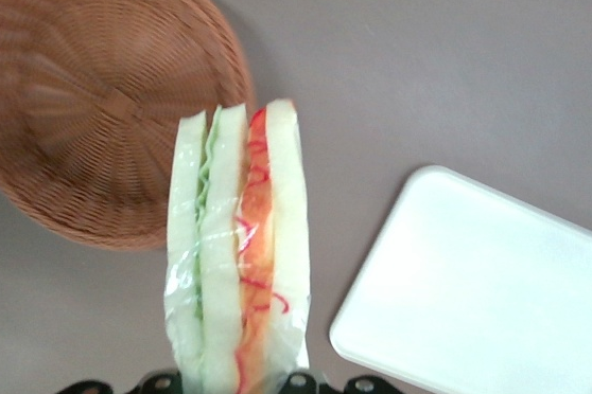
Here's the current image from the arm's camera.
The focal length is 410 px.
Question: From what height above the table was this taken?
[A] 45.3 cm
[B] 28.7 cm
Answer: A

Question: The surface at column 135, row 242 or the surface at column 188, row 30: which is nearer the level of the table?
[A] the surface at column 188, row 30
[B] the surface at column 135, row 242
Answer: A

